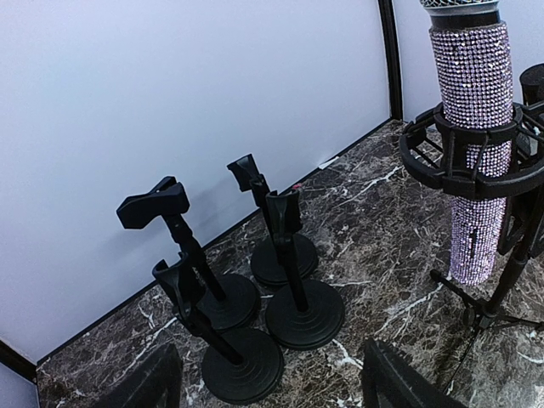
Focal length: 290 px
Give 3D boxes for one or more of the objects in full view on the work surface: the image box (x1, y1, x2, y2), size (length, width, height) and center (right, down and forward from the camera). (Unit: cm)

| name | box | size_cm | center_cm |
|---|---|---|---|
| black microphone stand | [152, 252, 284, 405] | [10.5, 10.3, 18.5] | [-5.6, 14.8, 29.0] |
| black microphone stand | [265, 190, 345, 350] | [10.5, 9.6, 18.4] | [2.8, 9.1, 33.2] |

